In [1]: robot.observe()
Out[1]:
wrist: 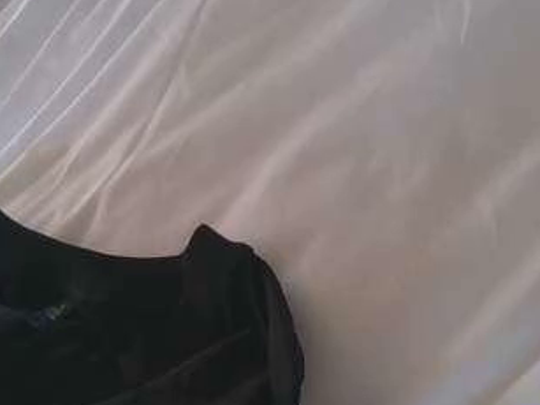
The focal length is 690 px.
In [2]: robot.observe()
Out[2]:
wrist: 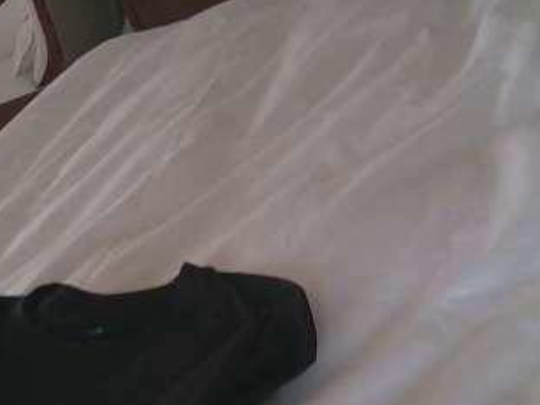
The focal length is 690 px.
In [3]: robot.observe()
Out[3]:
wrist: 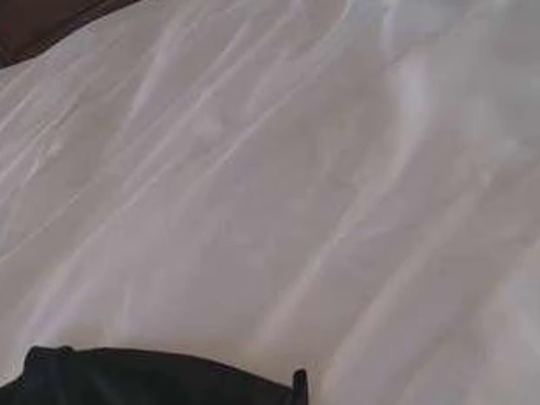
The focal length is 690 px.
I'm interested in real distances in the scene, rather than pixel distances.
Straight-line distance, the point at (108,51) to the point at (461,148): 0.776m.
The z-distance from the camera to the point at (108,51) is 1.062m.
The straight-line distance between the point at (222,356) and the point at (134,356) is 0.056m.
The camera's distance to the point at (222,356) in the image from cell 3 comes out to 0.353m.
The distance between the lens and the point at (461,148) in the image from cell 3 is 0.398m.
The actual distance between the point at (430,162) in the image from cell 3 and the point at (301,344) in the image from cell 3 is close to 0.138m.
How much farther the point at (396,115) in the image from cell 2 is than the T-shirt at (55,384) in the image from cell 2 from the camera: 0.198m.
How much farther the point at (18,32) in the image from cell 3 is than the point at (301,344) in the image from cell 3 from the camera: 2.551m.
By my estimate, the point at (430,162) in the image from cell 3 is 0.403m from the camera.
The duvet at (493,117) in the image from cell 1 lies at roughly 0.275m from the camera.
